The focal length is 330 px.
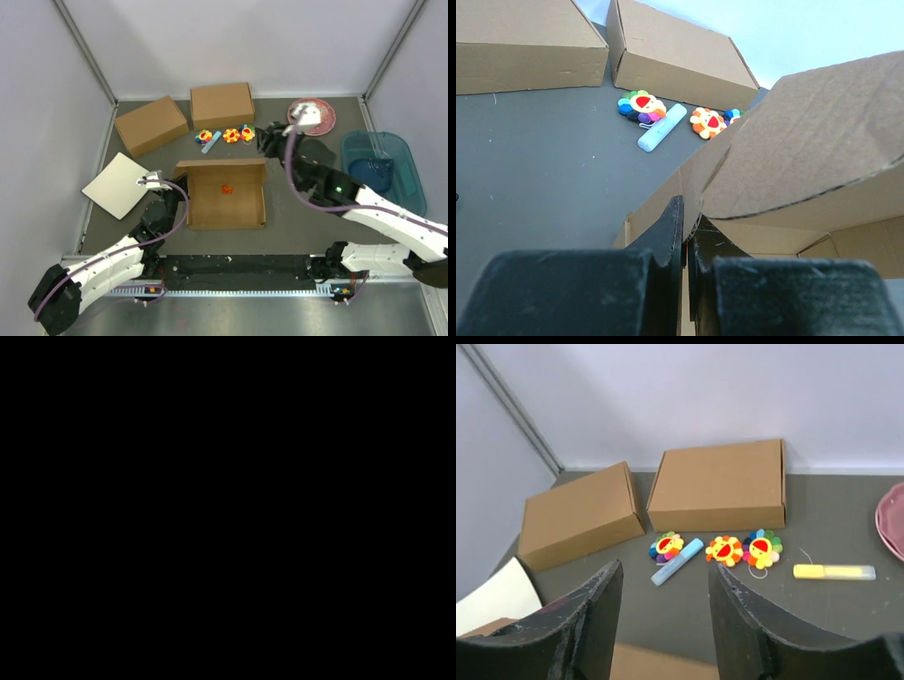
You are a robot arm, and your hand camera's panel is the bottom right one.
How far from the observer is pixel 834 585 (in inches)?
20.02

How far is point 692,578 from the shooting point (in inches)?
22.98

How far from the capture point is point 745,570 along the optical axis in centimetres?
56.7

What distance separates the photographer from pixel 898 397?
1.803 feet

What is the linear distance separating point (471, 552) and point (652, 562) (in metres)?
0.442

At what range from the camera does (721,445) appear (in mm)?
735

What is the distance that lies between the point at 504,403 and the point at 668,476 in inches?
18.16

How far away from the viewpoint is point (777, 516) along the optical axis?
58.0 centimetres

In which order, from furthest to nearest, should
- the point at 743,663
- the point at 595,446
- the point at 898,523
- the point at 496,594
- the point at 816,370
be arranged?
the point at 595,446 → the point at 496,594 → the point at 816,370 → the point at 898,523 → the point at 743,663

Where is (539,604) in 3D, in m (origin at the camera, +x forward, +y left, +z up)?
(0.612, 0.272, -0.179)

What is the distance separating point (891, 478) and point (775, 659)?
0.680 meters

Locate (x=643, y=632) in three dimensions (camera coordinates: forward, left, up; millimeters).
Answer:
(539, 62, -204)

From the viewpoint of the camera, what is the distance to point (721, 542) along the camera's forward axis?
23.49 inches

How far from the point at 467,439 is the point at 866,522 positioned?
83.8 centimetres

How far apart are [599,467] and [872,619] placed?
2.398 feet

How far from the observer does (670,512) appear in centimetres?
62.6

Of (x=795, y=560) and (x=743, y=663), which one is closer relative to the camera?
(x=743, y=663)

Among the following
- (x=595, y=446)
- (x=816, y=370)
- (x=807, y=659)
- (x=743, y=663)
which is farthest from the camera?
(x=595, y=446)

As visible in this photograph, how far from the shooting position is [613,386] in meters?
0.701

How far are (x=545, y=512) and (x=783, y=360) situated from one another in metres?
0.568

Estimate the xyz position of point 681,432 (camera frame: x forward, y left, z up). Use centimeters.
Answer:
(74.2, -0.4, 17.9)

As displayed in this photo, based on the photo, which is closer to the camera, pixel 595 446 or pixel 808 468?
pixel 808 468

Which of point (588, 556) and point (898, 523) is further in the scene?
point (588, 556)
